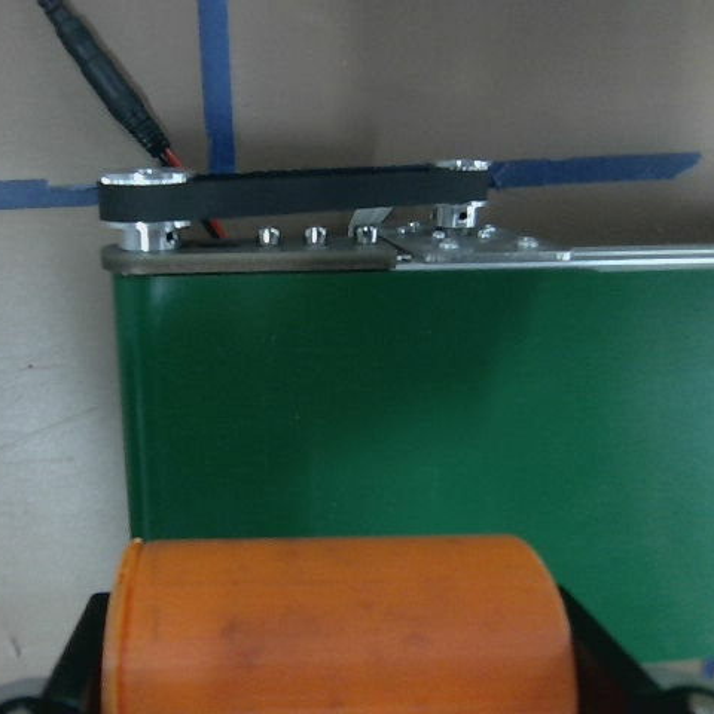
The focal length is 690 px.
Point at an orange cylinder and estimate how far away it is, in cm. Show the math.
Location: (381, 625)
Edge pixels: (107, 625), (567, 625)
Size in the image = 567 − 107 = 460 px
Actual size ≈ 7.5 cm
Distance = focal length × actual size / size in the image = 690 × 7.5 / 460 = 11.2 cm
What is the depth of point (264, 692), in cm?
10.5
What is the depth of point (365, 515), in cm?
22.0
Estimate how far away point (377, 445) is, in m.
0.213
